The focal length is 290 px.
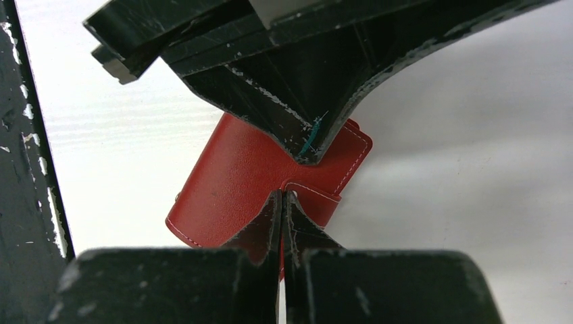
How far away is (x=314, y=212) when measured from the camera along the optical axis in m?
0.158

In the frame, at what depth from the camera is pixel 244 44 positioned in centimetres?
7.3

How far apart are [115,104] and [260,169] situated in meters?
0.100

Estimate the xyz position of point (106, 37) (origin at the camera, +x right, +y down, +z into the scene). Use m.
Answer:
(-0.040, -0.028, 0.065)

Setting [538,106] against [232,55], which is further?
[538,106]

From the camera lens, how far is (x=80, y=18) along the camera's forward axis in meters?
0.169

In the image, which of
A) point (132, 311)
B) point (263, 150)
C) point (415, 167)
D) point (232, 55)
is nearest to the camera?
point (132, 311)

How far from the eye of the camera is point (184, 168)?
180 mm

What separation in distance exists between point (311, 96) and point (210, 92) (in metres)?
0.036

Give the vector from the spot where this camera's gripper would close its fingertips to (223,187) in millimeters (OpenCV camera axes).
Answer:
(-32, -4, 7)

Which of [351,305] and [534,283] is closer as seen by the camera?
[351,305]

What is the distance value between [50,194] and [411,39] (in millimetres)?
221

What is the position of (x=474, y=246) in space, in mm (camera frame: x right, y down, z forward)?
(118, 52, 180)

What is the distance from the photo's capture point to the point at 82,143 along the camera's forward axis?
180 mm

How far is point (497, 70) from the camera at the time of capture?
0.537 feet

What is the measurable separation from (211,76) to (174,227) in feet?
0.330

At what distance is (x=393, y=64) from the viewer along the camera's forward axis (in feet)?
0.218

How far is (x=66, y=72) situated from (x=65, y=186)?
2.79 inches

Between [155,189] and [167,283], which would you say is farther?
[155,189]

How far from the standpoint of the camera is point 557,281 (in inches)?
7.10

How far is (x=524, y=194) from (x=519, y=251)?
37 millimetres

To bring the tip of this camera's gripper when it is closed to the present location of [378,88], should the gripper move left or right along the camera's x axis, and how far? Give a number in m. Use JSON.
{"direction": "right", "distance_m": 0.056}

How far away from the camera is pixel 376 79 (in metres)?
0.073

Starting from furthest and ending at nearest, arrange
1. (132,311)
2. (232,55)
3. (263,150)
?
(263,150)
(232,55)
(132,311)

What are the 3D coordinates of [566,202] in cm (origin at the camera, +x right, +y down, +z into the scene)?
(16.8, 2.3, 17.3)

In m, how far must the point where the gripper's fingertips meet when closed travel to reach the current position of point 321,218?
0.027

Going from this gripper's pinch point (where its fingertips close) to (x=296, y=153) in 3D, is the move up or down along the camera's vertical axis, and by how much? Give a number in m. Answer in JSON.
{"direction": "up", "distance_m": 0.021}
